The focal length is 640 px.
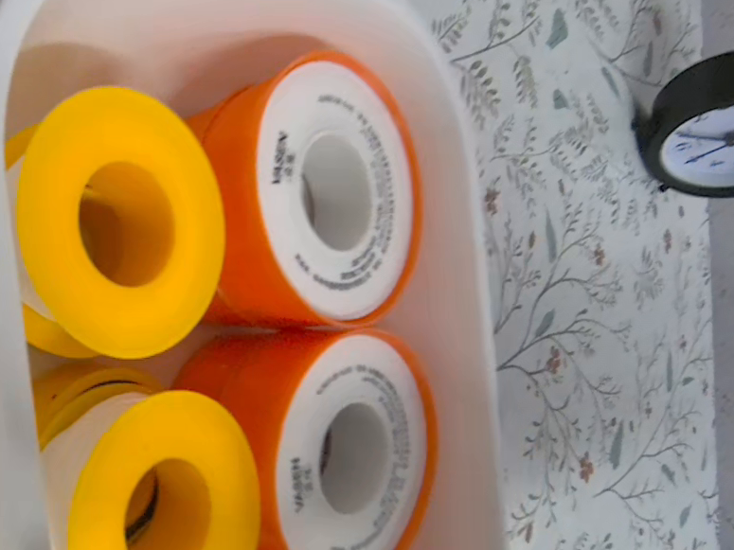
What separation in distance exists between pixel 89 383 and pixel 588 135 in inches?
14.38

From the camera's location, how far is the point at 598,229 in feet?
1.477

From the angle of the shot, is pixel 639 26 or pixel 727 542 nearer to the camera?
pixel 639 26

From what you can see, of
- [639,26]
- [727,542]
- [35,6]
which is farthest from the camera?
[727,542]

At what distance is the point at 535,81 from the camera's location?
39.2 cm

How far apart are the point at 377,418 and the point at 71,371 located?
3.48 inches

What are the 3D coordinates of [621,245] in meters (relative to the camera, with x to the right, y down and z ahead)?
(0.145, -0.014, 0.478)

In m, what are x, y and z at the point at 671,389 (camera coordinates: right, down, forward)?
(0.196, 0.079, 0.538)

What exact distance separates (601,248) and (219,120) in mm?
332

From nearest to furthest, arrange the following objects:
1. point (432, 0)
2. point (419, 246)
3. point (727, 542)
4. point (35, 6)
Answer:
point (35, 6) → point (419, 246) → point (432, 0) → point (727, 542)

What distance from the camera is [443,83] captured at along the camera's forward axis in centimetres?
20.5

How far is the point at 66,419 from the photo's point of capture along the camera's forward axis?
133 mm

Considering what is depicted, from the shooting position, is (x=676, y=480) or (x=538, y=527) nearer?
(x=538, y=527)

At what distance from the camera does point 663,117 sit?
503mm

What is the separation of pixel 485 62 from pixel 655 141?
191 millimetres

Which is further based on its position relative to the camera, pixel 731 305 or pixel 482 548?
pixel 731 305

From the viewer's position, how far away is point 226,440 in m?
0.149

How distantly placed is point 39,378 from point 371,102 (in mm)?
115

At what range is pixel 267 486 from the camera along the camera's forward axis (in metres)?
0.158

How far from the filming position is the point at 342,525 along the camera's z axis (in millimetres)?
176

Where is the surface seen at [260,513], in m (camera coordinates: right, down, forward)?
(-0.026, 0.057, 0.158)

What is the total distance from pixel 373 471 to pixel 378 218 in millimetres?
68

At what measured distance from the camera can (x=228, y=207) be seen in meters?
0.161
